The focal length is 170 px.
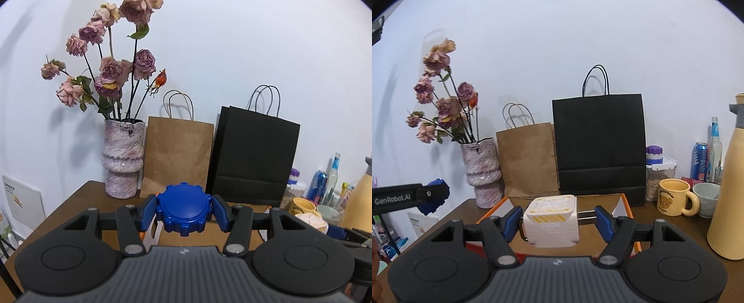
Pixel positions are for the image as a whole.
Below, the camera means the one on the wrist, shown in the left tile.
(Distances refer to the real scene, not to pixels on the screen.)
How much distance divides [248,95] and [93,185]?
0.627 m

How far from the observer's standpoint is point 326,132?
1.882ft

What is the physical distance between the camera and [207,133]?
522 millimetres

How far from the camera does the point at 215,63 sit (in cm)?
51.7

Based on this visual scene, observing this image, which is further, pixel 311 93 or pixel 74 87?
pixel 311 93

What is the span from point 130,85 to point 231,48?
0.371m

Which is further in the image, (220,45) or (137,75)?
(220,45)

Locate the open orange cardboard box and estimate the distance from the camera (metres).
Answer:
(193, 239), 0.386 metres

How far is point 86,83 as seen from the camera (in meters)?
0.420

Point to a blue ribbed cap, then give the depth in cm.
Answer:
(184, 210), 13.1 cm

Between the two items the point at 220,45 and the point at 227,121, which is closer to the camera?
the point at 227,121

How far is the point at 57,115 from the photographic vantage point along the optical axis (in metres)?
0.551

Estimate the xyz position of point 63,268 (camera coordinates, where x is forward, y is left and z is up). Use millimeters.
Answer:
(39, 42, -39)

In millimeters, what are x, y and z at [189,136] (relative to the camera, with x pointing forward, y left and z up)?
(518, -12, 56)

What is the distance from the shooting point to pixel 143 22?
0.835 ft

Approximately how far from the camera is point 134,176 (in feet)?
1.721

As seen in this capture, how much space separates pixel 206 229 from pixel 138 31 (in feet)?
1.638

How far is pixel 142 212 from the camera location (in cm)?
10.5

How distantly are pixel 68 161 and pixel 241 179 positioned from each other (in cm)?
65.9
